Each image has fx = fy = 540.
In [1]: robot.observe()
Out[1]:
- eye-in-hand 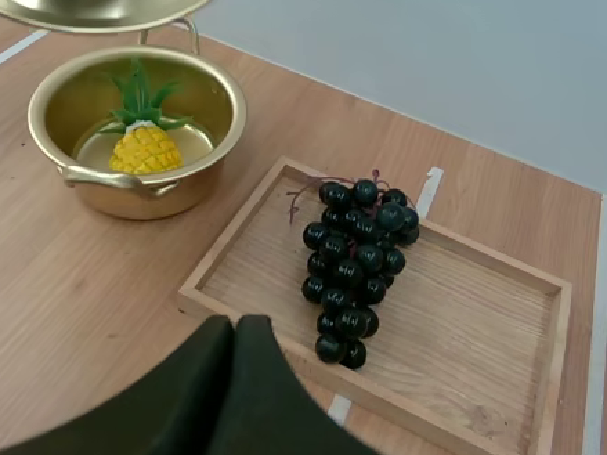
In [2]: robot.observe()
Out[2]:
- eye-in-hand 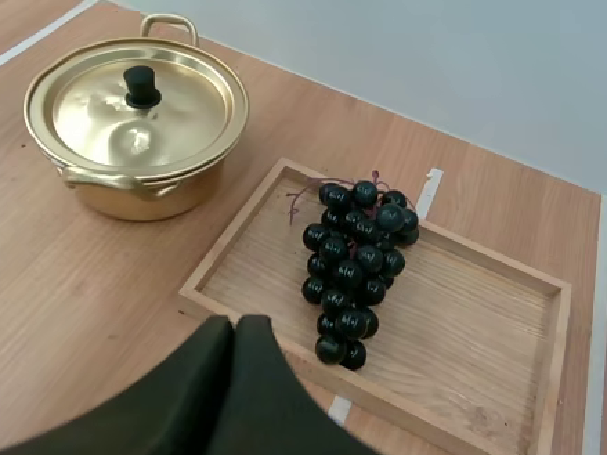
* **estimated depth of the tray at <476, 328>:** 41 cm
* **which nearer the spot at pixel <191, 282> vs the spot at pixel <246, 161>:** the spot at pixel <191, 282>
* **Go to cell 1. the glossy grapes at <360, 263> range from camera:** 37 cm
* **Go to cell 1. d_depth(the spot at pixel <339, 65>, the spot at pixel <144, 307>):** 17 cm
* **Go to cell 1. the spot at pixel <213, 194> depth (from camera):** 46 cm
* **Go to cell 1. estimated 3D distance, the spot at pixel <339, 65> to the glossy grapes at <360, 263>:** 27 cm
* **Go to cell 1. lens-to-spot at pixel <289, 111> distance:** 54 cm
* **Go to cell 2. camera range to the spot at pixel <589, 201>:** 52 cm
